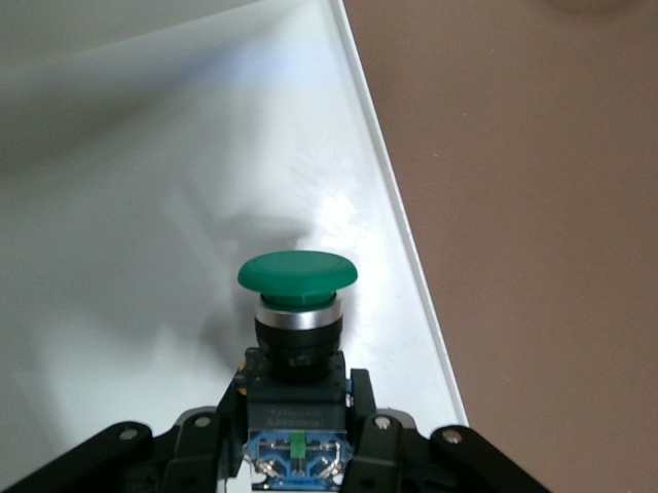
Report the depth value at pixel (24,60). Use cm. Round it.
20
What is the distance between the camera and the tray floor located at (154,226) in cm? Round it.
22
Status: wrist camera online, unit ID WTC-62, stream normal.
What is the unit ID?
The unit ID is WTC-62.
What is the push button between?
The black gripper fingers.
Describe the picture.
A black gripper holds a green-topped push button over a white tray-like surface, with a plain brown surface to the right.
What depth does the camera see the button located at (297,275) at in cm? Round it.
13
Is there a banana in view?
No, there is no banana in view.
